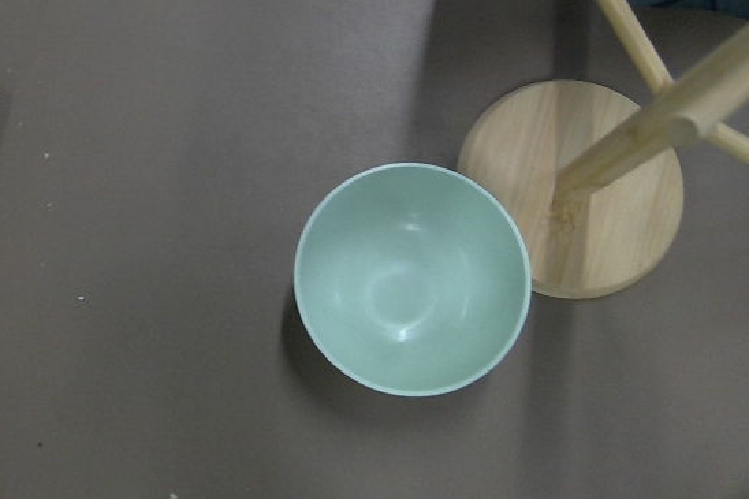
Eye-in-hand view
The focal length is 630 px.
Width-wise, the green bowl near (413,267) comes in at 13 cm.
